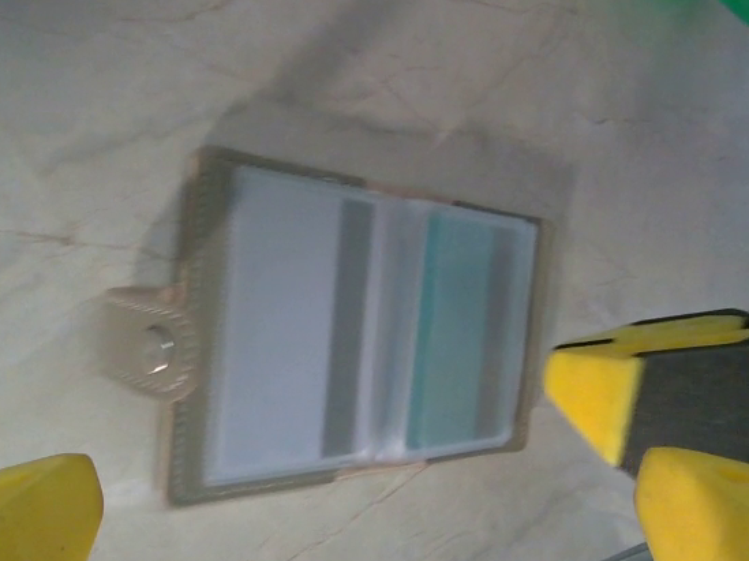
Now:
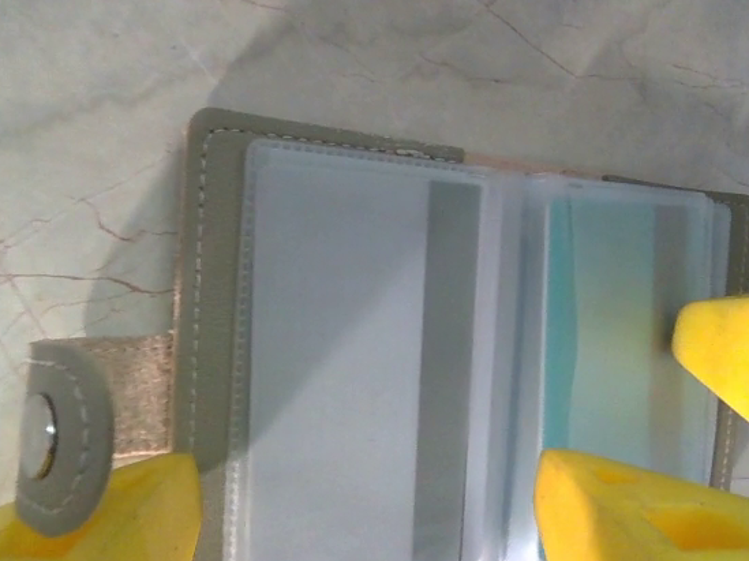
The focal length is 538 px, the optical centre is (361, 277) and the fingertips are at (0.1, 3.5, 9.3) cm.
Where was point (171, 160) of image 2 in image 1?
[182, 175]
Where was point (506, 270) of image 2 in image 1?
[389, 261]
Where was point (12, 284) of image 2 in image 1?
[83, 250]
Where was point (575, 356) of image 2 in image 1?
[433, 317]
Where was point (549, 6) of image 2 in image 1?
[422, 84]
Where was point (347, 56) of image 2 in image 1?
[293, 112]
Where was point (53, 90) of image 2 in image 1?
[112, 127]
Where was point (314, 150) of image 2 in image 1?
[272, 175]
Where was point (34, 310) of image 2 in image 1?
[95, 267]
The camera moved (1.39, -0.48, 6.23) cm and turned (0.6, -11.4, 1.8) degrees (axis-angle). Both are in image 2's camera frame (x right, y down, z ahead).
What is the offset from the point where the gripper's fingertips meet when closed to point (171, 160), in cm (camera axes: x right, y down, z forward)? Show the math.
Same point in image 1: (182, 175)
Lens distortion: small
With the camera's turn undone = (182, 175) rotated by (-0.6, 11.4, -1.8) degrees = (292, 189)
Parallax in x = 292 - 171 = 121 px
Pixels from centre = 292 - 361 = -69 px
Depth = (focal length · move right - pixels from centre · move ahead) / parallax = (538 · 1.39 - (-69) · 6.23) / 121 = (747.82 - (-429.87)) / 121 = 1177.69 / 121 = 9.7 cm
Right of the camera = (x - centre x) · depth / focal length = (171 - 361) · 9.7 / 538 = -3.4 cm
Down from the camera = (y - centre y) · depth / focal length = (160 - 277) · 9.7 / 538 = -2.1 cm
Offset = (right, down, depth) - fingertips = (-3.4, -2.1, 9.7) - (0.1, 3.5, 9.3) = (-3.5, -5.6, 0.4) cm
Is that point where the fingertips would close? no
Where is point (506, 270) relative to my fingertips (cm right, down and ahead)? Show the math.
Same point in image 1: (389, 261)
Lens distortion: small
With the camera's turn undone = (389, 261) rotated by (-0.6, 11.4, -1.8) degrees = (498, 264)
Parallax in x = 498 - 506 = -8 px, too small to triangulate
Depth ≈ 12.0 cm
Right of the camera = (x - centre x) · depth / focal length = (506 - 361) · 12.0 / 538 = 3.2 cm
Down from the camera = (y - centre y) · depth / focal length = (270 - 277) · 12.0 / 538 = -0.2 cm
Offset = (right, down, depth) - fingertips = (3.2, -0.2, 12.0) - (0.1, 3.5, 9.3) = (3.1, -3.7, 2.7) cm
Is that point where the fingertips would close? no
